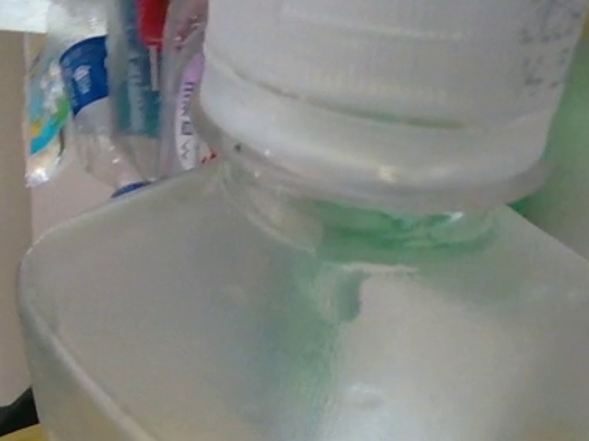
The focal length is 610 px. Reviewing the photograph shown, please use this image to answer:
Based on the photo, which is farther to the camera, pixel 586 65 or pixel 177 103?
pixel 177 103

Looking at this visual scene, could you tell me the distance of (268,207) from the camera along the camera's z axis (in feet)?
0.306

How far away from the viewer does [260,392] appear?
7.2 centimetres

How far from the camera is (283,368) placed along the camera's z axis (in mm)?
75

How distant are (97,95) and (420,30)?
0.316 meters

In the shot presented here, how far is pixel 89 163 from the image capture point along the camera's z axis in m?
0.379

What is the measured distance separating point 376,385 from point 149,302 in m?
0.031

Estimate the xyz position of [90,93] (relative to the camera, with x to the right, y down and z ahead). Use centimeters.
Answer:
(-12.1, -7.5, 36.6)

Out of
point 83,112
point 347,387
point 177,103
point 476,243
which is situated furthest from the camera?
point 83,112

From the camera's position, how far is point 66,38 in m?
0.387

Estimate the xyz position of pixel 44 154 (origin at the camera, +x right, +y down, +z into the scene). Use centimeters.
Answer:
(-23.4, -6.1, 57.1)

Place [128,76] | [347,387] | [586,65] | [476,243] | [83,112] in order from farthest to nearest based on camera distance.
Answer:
1. [83,112]
2. [128,76]
3. [586,65]
4. [476,243]
5. [347,387]

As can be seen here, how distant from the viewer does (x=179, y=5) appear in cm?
27.6

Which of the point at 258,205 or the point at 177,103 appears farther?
the point at 177,103

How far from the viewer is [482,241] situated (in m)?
0.100

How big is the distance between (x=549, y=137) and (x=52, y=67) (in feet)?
1.520

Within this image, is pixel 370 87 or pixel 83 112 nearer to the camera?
pixel 370 87

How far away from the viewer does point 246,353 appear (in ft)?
0.250

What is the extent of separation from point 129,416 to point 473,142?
6.0 cm

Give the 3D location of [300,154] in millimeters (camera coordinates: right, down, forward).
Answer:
(1, -9, 88)

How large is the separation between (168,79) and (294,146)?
0.689 ft

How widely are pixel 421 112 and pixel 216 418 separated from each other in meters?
0.049

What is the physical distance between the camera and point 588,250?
18.4 cm
